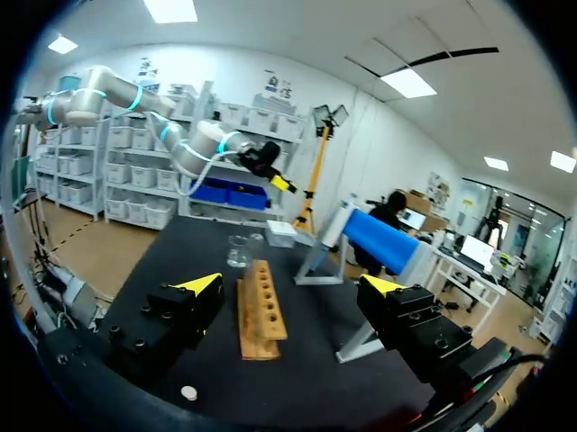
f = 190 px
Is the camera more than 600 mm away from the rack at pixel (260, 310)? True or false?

False

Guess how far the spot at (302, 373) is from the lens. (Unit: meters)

It's about 0.249 m away.

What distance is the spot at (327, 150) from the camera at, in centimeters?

Approximately 263.6 cm.

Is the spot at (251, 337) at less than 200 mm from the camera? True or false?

False

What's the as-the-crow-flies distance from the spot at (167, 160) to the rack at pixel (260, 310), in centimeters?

Best guess: 248.6 cm.

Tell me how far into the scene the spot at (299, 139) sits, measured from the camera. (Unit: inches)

The depth is 77.9 in.

